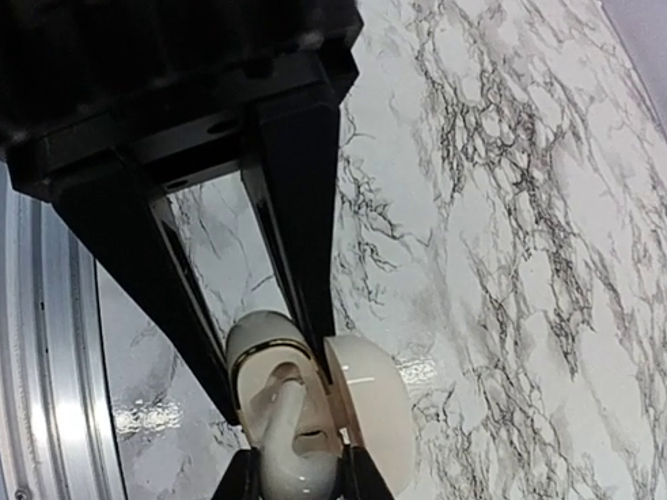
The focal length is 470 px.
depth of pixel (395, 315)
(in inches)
Somewhere near 14.0 in.
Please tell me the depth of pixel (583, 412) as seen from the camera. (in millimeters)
Depth: 382 mm.
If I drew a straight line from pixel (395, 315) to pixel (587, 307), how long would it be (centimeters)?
~21.1 cm
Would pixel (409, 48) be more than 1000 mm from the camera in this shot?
no
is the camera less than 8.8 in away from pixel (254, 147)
yes
